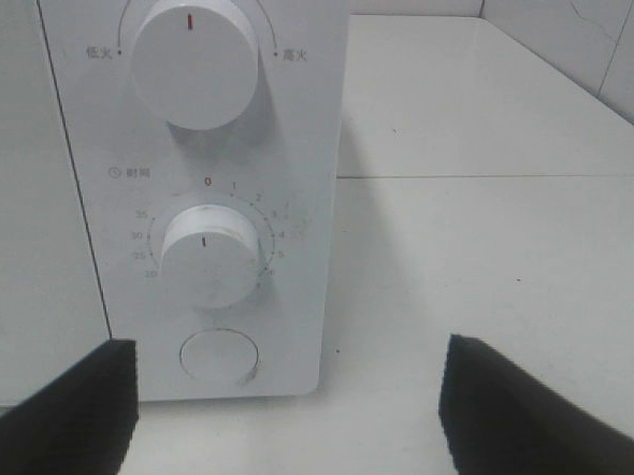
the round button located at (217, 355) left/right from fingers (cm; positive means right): -3.2
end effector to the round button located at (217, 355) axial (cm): 11.2
